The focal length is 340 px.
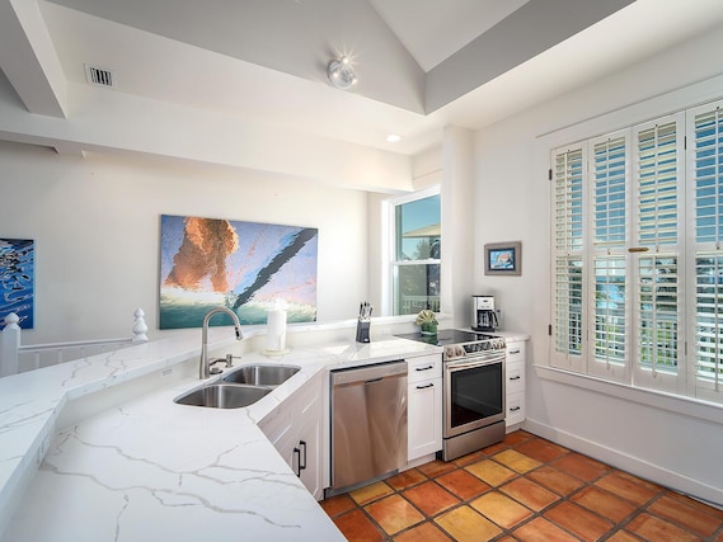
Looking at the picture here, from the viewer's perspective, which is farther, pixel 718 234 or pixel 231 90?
pixel 231 90

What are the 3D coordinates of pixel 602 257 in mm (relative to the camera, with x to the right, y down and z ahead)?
(1794, -104, 2641)

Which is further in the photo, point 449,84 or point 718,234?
point 449,84

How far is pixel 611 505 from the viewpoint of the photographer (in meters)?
2.13

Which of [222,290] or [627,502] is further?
[222,290]

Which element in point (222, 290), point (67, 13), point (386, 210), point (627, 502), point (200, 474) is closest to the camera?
point (200, 474)

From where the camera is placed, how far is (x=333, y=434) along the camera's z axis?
2113 millimetres

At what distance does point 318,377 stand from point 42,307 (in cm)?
285

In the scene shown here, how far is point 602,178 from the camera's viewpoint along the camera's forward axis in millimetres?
2649

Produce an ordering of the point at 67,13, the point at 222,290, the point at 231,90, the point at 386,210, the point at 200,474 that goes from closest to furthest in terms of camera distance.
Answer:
the point at 200,474 < the point at 67,13 < the point at 231,90 < the point at 222,290 < the point at 386,210

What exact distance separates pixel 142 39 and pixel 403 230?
339cm

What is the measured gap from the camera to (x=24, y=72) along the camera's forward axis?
6.28ft

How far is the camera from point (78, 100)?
243 cm

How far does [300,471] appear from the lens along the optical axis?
1.74m

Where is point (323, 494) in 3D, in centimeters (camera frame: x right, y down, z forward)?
(-24, 140, 212)

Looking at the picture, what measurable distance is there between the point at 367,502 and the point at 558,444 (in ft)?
5.70

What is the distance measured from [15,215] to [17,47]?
1.83m

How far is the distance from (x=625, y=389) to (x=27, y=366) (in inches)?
190

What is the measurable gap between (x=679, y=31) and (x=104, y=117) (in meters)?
3.91

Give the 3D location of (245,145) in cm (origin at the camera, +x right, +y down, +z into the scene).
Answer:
(-106, -114, 304)

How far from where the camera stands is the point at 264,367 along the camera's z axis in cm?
205

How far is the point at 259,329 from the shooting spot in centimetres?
247

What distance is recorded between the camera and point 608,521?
6.55 feet
